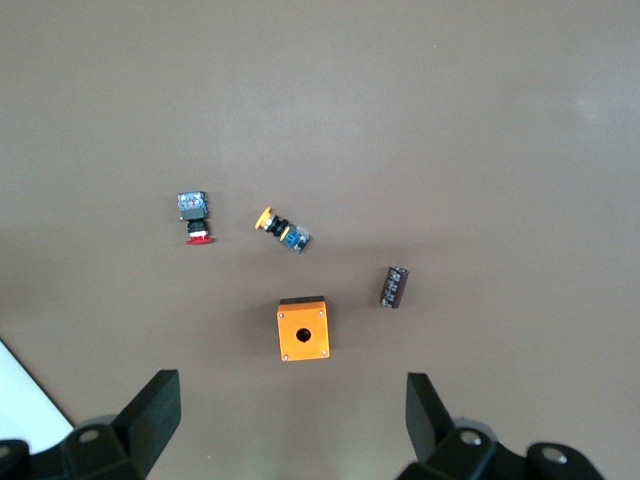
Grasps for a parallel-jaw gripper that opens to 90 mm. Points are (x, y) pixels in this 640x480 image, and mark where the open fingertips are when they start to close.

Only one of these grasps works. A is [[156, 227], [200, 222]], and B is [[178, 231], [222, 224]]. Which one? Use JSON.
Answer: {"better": "B", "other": "finger_hits_object"}

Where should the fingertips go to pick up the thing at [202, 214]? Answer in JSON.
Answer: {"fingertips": [[199, 246], [200, 187]]}

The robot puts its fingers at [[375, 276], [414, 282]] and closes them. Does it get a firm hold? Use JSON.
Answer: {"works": true}

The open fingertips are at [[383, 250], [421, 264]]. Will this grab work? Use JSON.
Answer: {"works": false, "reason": "misses"}

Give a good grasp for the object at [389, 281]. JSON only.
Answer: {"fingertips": [[378, 281], [407, 289]]}

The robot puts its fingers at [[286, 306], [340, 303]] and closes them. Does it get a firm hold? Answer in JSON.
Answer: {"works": false, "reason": "finger_hits_object"}

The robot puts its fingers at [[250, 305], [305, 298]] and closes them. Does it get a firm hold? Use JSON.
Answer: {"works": false, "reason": "finger_hits_object"}

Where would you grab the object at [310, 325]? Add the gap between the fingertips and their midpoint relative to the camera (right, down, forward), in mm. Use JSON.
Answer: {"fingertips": [[274, 329], [332, 324]], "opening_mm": 90, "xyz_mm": [-29, 133, 600]}

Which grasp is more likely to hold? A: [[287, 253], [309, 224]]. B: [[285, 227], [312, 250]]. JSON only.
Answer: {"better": "A", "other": "finger_hits_object"}

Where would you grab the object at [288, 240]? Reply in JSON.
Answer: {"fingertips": [[275, 242], [293, 215]]}

